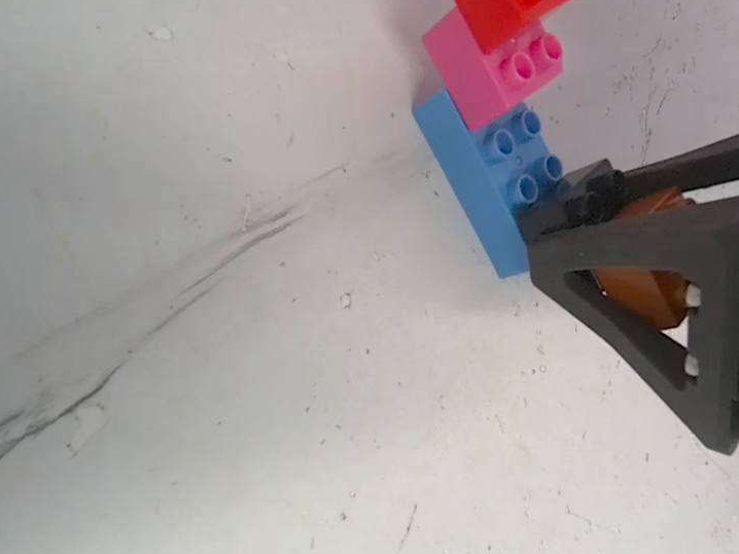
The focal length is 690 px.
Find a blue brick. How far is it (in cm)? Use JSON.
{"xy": [498, 164], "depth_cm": 23.1}
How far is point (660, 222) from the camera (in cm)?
19.6
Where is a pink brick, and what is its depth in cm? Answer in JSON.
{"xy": [498, 78], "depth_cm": 21.4}
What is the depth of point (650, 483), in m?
0.28
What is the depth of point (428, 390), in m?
0.22
